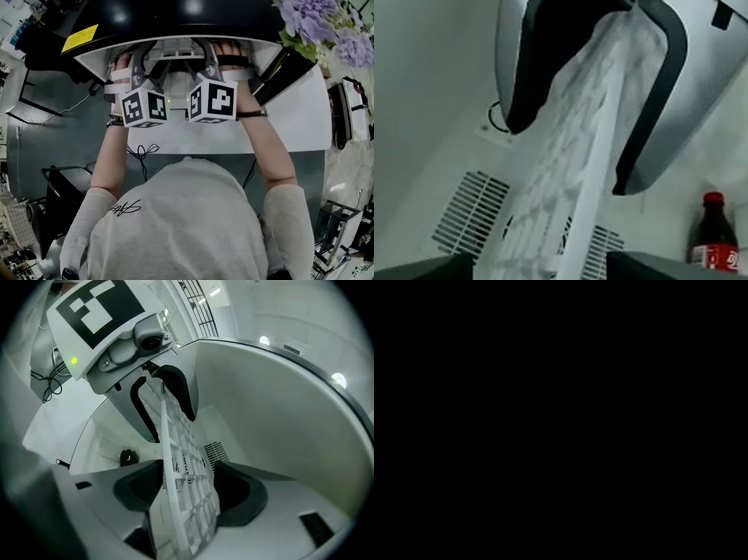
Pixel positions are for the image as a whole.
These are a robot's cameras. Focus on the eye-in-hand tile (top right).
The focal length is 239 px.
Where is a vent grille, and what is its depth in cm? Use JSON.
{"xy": [468, 209], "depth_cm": 22.5}
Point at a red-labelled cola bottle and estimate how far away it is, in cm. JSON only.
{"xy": [717, 236], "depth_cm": 25.5}
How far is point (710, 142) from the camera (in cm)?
28.8
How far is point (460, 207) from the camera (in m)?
0.223
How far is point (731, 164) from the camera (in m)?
0.302
